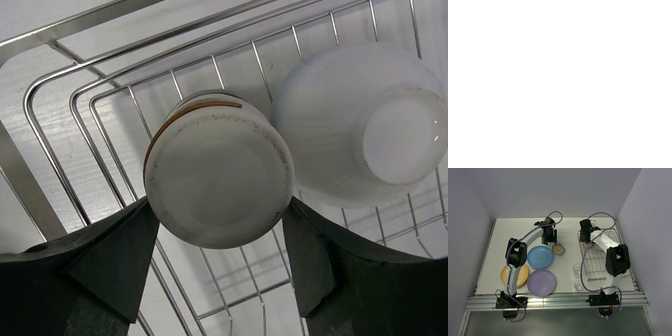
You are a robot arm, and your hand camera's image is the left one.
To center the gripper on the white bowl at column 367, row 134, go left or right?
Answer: right
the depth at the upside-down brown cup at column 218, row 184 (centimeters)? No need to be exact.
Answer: 12cm
